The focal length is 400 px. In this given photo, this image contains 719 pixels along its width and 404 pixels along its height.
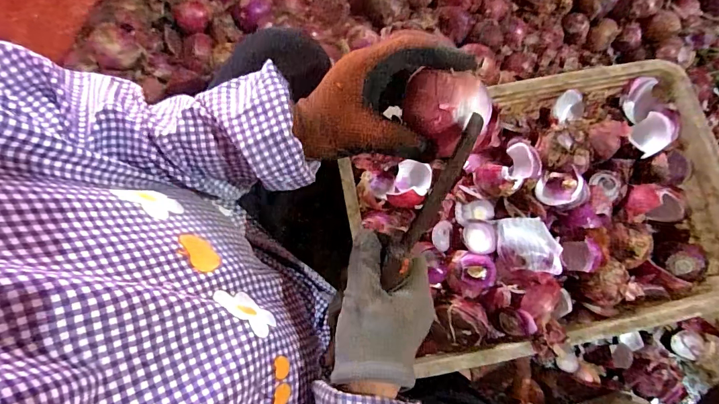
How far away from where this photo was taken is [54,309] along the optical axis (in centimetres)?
18.7

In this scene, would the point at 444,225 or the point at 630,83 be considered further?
the point at 630,83

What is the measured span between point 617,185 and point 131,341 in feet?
2.00

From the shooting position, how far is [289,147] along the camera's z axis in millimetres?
296

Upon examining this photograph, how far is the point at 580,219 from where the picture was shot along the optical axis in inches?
20.63

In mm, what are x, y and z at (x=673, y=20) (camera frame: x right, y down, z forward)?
(671, -387, 837)

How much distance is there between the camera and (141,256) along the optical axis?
0.25m

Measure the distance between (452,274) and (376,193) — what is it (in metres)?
0.15

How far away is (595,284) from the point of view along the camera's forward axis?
512mm

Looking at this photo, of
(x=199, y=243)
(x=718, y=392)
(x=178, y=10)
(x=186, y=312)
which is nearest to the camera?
(x=186, y=312)

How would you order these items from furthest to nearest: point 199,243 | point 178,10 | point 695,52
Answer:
point 695,52 > point 178,10 > point 199,243

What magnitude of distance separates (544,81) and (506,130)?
8.7 cm

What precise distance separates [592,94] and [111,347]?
70.7cm

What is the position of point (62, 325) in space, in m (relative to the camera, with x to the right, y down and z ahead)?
(-0.141, 0.059, 0.191)

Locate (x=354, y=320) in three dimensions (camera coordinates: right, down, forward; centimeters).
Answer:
(-0.3, 8.2, 27.1)

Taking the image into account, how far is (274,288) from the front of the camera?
339 millimetres

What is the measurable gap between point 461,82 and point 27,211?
10.93 inches

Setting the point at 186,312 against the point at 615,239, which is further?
the point at 615,239

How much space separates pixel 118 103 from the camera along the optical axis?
12.69 inches

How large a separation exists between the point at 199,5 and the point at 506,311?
28.57 inches

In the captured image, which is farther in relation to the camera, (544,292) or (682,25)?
(682,25)

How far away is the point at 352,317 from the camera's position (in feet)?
0.90

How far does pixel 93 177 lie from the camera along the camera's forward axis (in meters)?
0.28
